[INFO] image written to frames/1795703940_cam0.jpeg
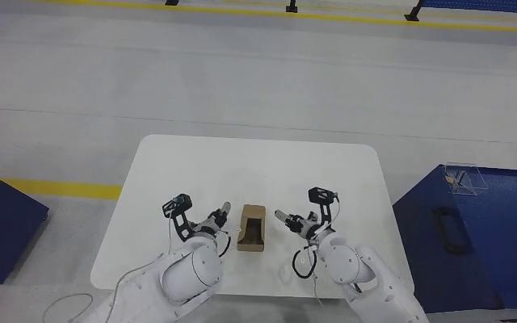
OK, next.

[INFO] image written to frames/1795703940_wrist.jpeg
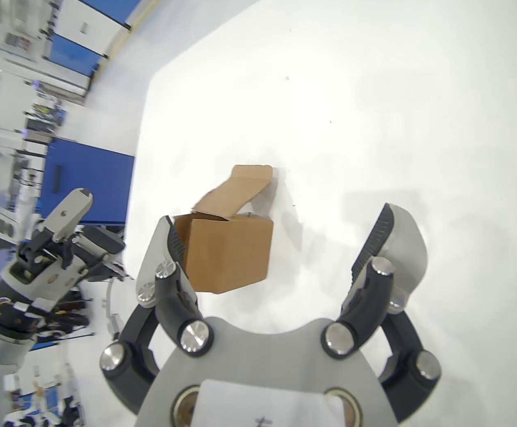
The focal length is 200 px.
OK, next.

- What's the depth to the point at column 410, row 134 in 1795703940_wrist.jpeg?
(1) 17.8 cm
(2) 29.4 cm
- (1) 17.8 cm
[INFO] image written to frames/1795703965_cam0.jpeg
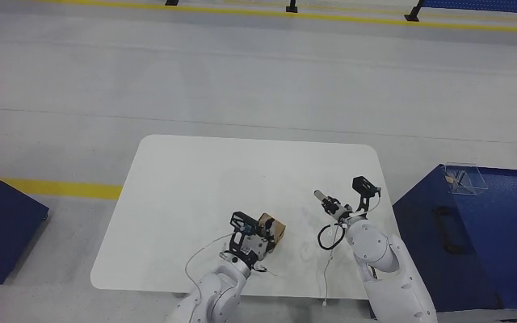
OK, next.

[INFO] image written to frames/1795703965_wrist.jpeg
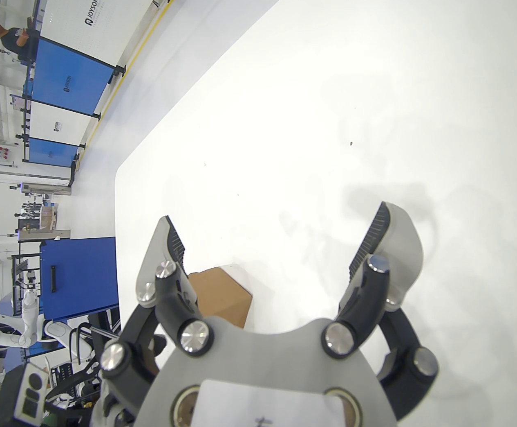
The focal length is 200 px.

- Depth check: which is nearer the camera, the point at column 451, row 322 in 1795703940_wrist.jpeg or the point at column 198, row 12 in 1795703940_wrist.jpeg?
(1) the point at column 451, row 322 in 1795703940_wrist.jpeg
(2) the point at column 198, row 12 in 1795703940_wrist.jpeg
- (1) the point at column 451, row 322 in 1795703940_wrist.jpeg
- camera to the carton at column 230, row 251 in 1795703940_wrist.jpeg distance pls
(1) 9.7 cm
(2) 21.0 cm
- (2) 21.0 cm
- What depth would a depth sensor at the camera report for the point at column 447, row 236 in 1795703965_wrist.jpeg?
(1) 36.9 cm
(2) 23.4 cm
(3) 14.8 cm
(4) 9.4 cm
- (3) 14.8 cm
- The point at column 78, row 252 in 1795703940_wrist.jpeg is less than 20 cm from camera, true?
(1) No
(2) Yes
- (1) No
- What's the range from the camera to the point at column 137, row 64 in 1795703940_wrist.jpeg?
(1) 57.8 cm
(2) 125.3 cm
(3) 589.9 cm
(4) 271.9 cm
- (4) 271.9 cm
